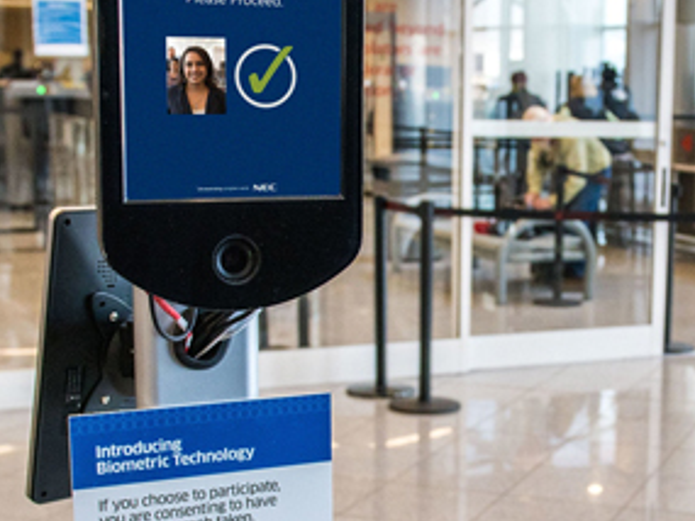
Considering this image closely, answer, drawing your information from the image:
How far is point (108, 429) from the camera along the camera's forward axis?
3.11 feet

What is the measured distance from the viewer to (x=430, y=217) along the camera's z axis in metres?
5.45

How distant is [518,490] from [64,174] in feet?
10.4

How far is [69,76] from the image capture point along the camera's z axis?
620 cm

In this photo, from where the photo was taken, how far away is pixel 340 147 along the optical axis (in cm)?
94

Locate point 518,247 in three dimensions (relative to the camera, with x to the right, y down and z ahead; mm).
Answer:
(983, -77, 7053)

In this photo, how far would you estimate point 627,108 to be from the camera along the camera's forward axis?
6780mm

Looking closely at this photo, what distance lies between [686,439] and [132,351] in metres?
4.43

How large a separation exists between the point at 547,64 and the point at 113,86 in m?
5.94

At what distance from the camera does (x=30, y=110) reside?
6.11 metres

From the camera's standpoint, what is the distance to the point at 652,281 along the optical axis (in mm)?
6920

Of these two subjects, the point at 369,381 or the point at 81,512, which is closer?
the point at 81,512

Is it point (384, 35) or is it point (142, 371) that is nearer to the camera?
point (142, 371)

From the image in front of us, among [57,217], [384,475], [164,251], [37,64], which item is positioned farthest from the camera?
[37,64]

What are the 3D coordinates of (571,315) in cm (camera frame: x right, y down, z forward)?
(127, 31, 691)

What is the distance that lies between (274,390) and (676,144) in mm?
4330

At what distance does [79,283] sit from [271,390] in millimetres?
5073

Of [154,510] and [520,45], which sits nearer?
[154,510]

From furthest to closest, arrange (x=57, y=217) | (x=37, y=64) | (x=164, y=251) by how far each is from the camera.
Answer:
1. (x=37, y=64)
2. (x=57, y=217)
3. (x=164, y=251)

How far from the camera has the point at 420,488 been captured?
15.0 ft

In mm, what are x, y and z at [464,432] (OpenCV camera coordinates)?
(510, 744, 5339)

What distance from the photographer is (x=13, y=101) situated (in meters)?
6.07

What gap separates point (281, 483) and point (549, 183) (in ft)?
19.2
